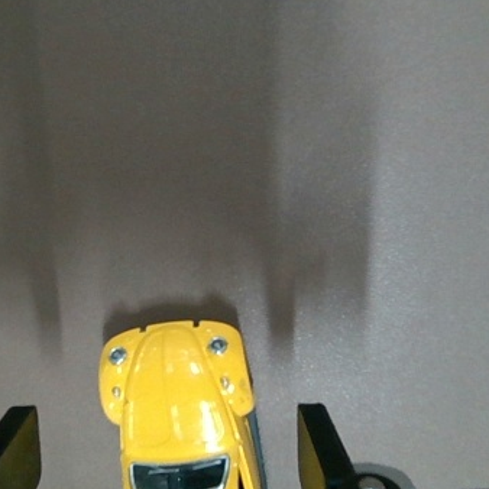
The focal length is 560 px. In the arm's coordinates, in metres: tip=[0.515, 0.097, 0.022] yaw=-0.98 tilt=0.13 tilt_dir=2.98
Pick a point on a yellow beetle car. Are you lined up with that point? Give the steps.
Yellow beetle car: pixel (183, 434)
Where the gripper would land: (169, 421)
Offset right in the image ≈ 0.005 m
Offset up in the image ≈ 0.002 m
Image right, in the arm's axes = (cos(yaw), sin(yaw)) = (cos(-0.98), sin(-0.98)) = (0.557, -0.830)
Image up, in the arm's axes = (-sin(yaw), cos(yaw)) = (0.830, 0.557)
Move = offset right × image right + offset up × image up = 0.005 × (0.557, -0.830) + 0.002 × (0.830, 0.557) = (0.004, -0.003) m
Goal = tip + move = (0.515, 0.097) + (0.004, -0.003) = (0.519, 0.094) m
Length of the move = √(0.004² + (-0.003)²) = 0.005 m
Lined up (within 0.02 m)? 0.005 < 0.02, so yes
